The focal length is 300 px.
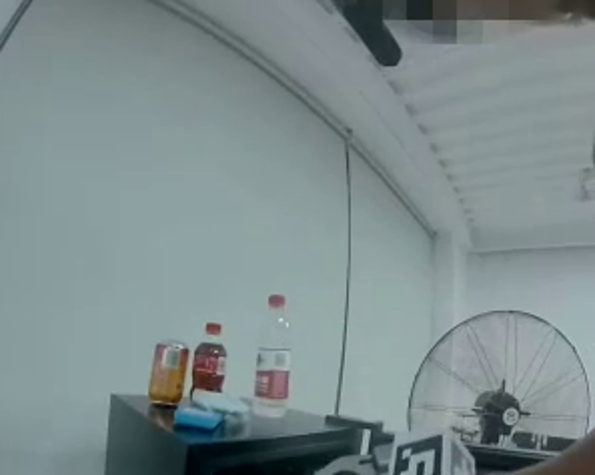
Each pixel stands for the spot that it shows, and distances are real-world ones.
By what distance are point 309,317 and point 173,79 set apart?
3.761ft

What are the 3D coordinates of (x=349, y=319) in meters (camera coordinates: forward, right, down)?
(1.660, 0.297, 0.435)

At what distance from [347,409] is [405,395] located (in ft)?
3.186

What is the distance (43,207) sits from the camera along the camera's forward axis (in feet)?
2.137

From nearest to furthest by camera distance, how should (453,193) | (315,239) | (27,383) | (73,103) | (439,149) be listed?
(27,383), (73,103), (315,239), (439,149), (453,193)

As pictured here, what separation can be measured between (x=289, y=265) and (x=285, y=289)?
113mm

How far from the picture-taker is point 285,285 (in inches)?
51.08

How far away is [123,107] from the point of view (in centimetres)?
92.2

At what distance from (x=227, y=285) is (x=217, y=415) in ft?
2.369

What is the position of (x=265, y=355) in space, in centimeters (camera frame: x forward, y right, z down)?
(51.3, -5.2, 20.9)

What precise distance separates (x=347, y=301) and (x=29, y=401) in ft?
5.023

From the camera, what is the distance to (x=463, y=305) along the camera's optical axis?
131.30 inches

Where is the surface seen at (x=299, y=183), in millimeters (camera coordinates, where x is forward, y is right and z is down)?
(1550, 12, -262)

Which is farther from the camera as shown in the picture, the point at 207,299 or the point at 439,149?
the point at 439,149

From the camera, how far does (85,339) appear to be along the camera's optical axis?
640mm

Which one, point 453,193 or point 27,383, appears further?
point 453,193

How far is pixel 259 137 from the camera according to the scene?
1.402 meters

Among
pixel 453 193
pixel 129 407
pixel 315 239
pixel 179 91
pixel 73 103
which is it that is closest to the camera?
pixel 129 407

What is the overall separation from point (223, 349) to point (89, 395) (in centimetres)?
48.2

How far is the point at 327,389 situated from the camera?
1397mm

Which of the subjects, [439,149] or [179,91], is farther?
[439,149]

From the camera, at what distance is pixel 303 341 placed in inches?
51.72

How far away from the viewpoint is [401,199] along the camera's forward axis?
2713 millimetres
